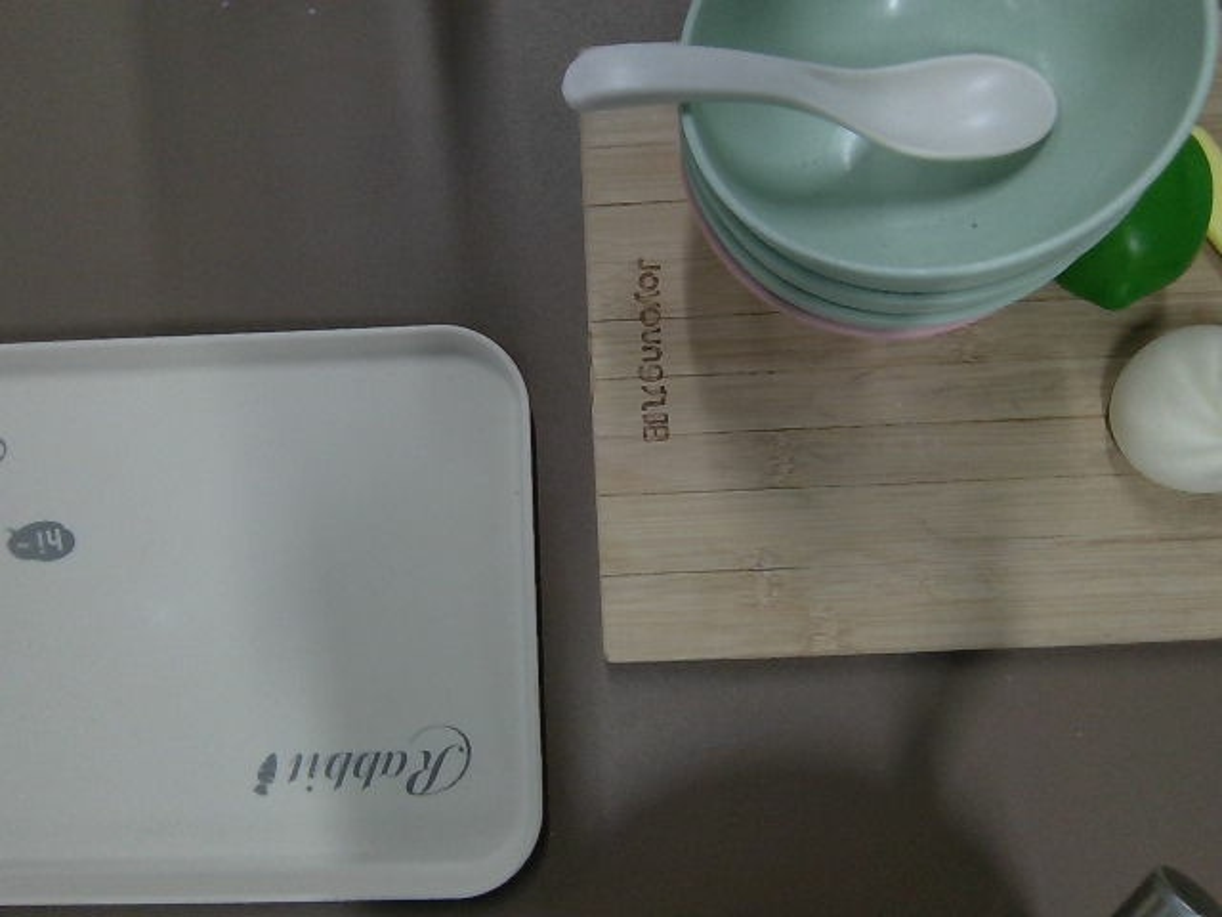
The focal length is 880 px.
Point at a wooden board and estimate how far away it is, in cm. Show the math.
Position in the image: (825, 495)
Edge pixels: (593, 386), (1118, 370)
Size in the image = sqrt((1118 - 593)**2 + (386 - 370)**2) = 525 px
True size ~ 19.9 cm
Distance from the camera = focal length * true size / size in the image = 880 * 19.9 / 525 = 33.4 cm
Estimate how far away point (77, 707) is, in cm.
35.9
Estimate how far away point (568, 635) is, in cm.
35.3
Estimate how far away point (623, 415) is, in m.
0.339
